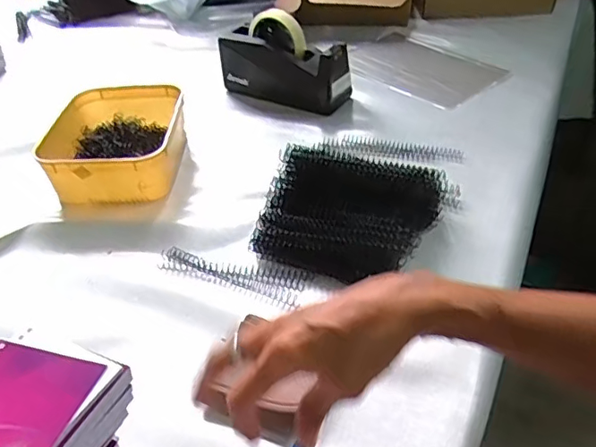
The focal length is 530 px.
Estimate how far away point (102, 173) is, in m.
0.68
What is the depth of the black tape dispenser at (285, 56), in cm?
82.5
